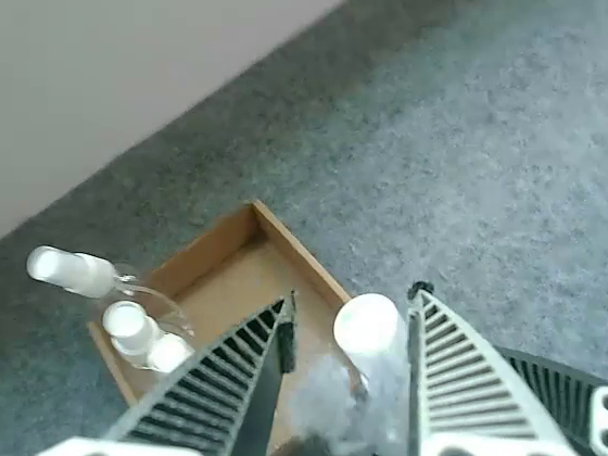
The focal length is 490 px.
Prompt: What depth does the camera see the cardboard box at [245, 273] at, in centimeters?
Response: roughly 39 cm

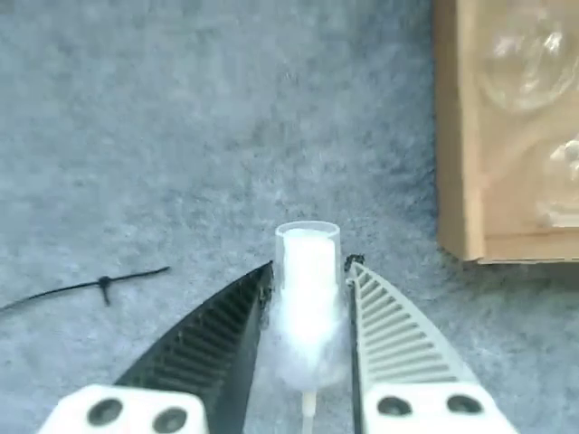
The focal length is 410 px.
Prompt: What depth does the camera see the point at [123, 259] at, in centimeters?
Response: roughly 20 cm

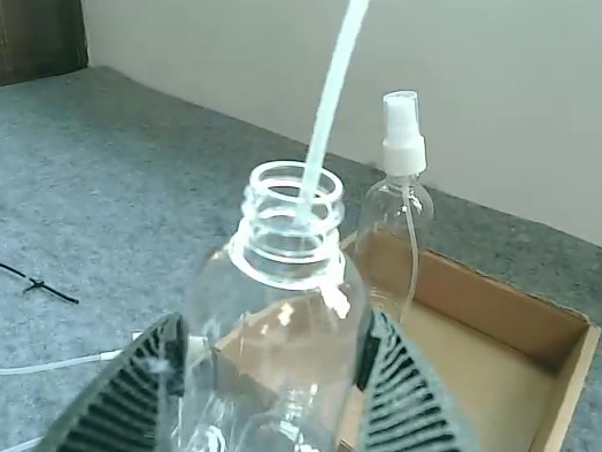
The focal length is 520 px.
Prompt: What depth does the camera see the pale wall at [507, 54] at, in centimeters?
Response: roughly 42 cm

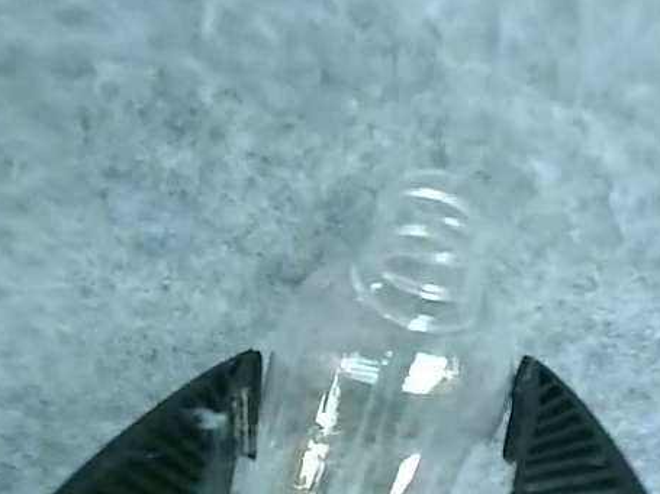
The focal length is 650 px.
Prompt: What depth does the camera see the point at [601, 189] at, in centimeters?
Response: roughly 12 cm

